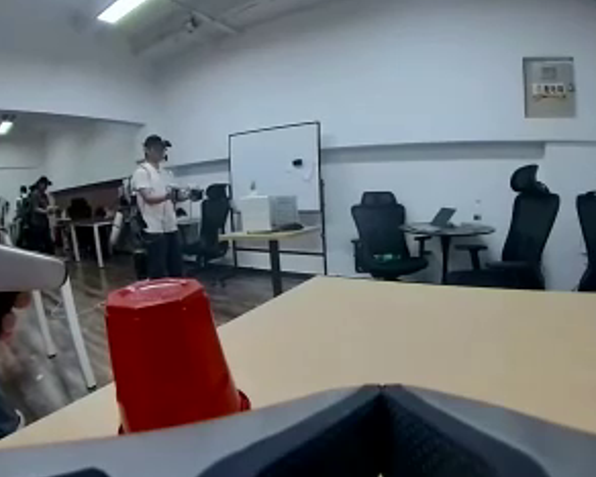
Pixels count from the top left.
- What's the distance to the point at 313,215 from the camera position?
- 3166 mm
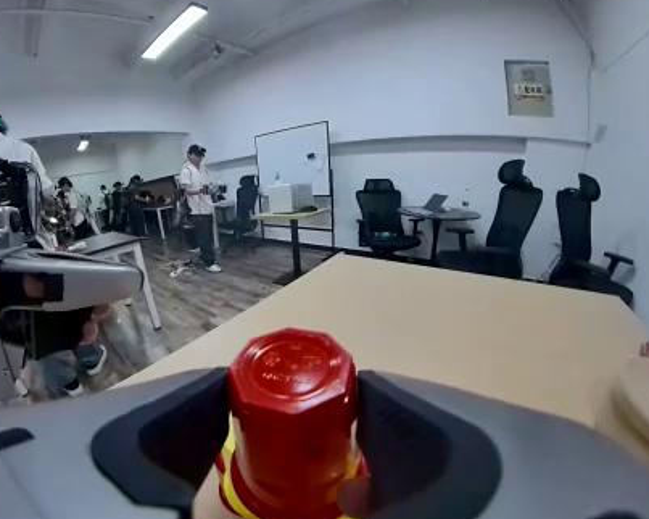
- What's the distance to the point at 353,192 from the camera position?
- 2992 mm
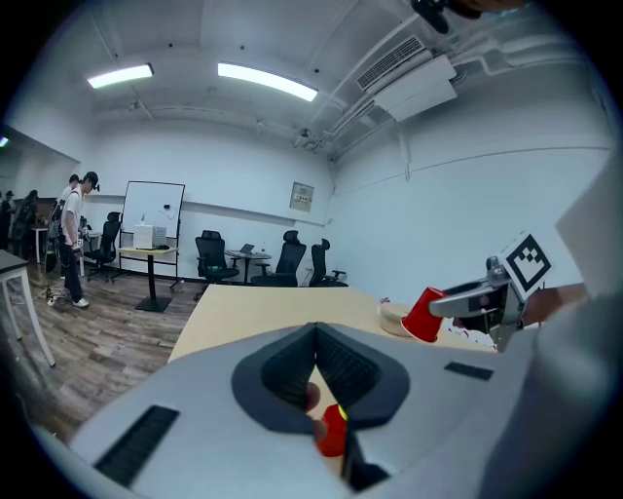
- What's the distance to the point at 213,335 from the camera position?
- 345 mm
